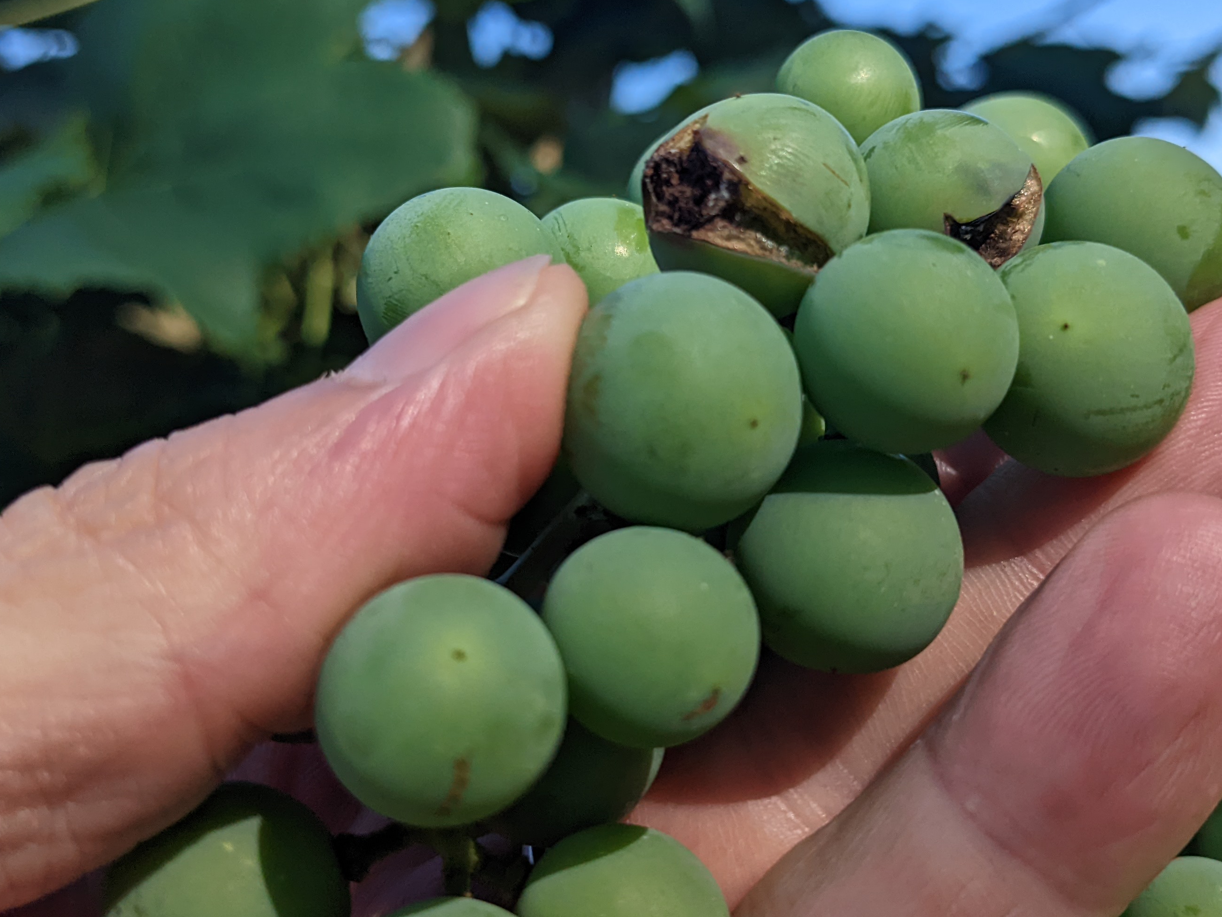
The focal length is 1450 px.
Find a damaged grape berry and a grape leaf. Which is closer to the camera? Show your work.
Damaged grape berry: pixel (755, 196), depth ≈ 10.5 cm
Grape leaf: pixel (227, 147), depth ≈ 24.5 cm
Depths: 10.5 < 24.5
Closer: damaged grape berry
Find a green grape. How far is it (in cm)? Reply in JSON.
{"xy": [680, 401], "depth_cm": 9.4}
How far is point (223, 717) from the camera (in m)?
0.108
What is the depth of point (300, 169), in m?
0.241
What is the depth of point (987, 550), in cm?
13.6
